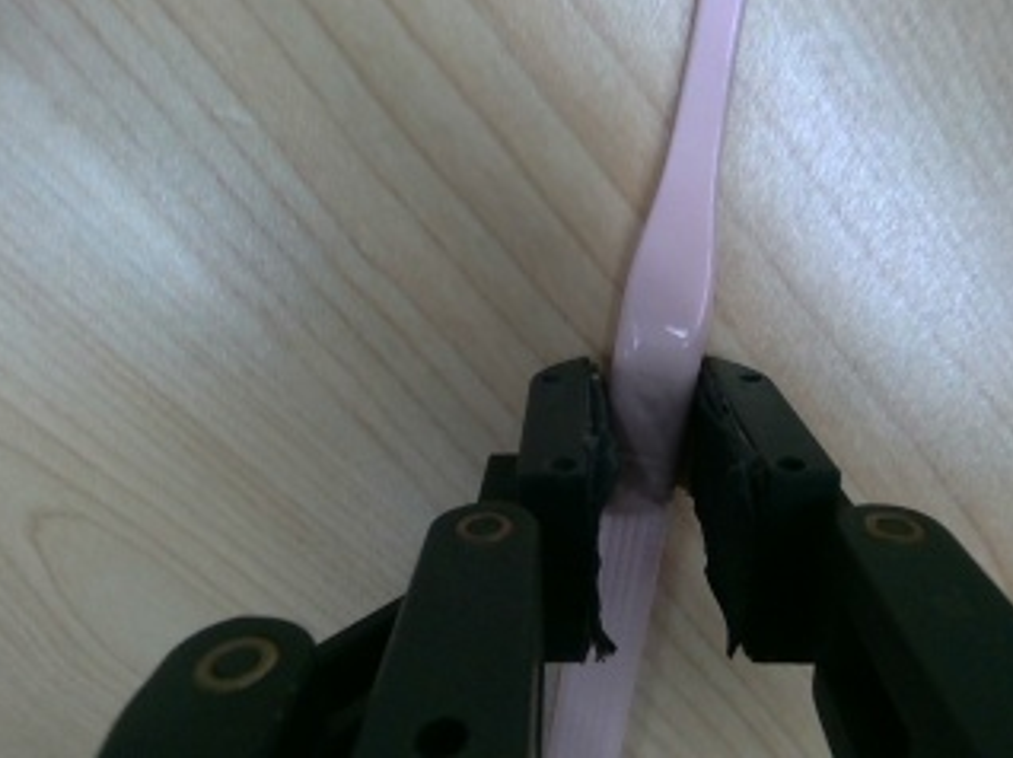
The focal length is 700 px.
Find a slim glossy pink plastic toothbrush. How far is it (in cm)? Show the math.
Pixel: (667, 294)
Edge pixels: (614, 369), (692, 384)
Size in the image = √((692 - 614)² + (384 - 369)²) = 79 px
Physical size ≈ 1.0 cm
Distance = focal length × physical size / size in the image = 700 × 1.0 / 79 = 8.9 cm
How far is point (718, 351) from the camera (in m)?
0.096
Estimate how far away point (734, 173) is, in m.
0.097
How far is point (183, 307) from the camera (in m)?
0.106
